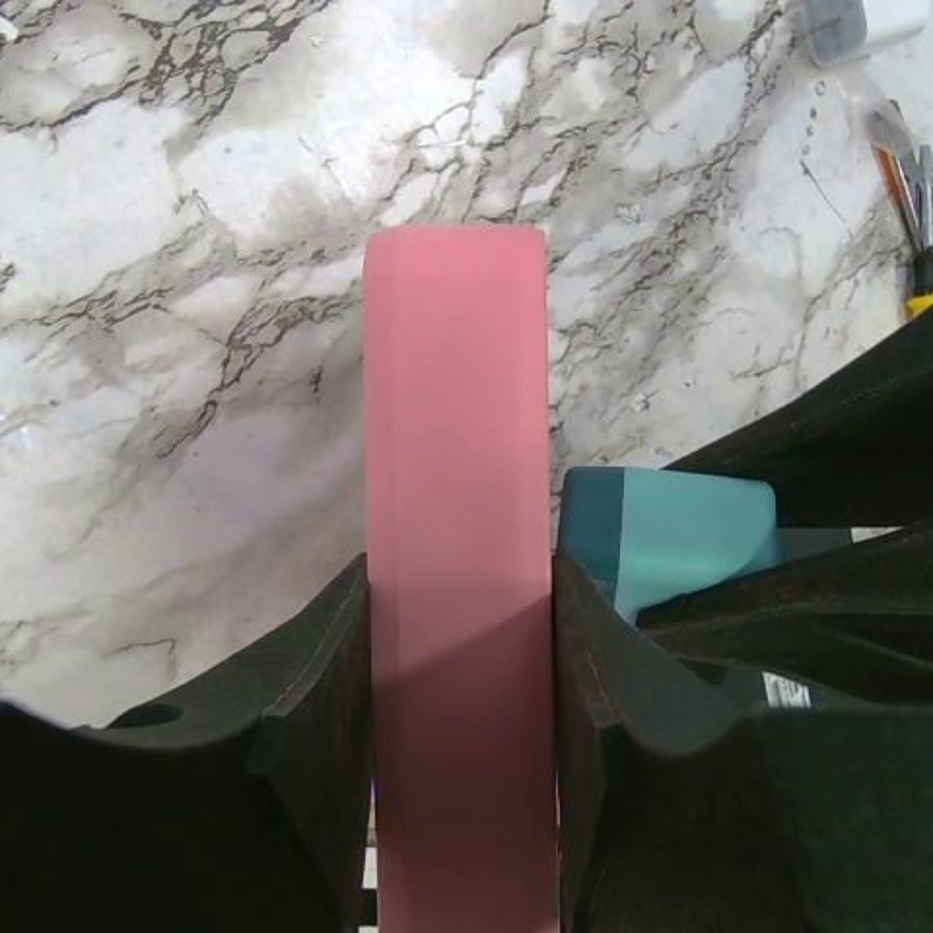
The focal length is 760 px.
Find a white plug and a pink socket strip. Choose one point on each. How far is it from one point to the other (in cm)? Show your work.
White plug: pixel (848, 30), depth ≈ 30.1 cm
Pink socket strip: pixel (459, 519), depth ≈ 12.1 cm
Offset in the image plane ≈ 23.6 cm
Depth offset = 30.1 - 12.1 = 18.0 cm
Straight-line distance = √(offset in the image plane² + depth offset²) = √(23.6² + 18.0²) = 29.7 cm
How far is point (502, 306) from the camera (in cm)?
12.2
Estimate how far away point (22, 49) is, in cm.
18.3
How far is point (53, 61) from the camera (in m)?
0.186
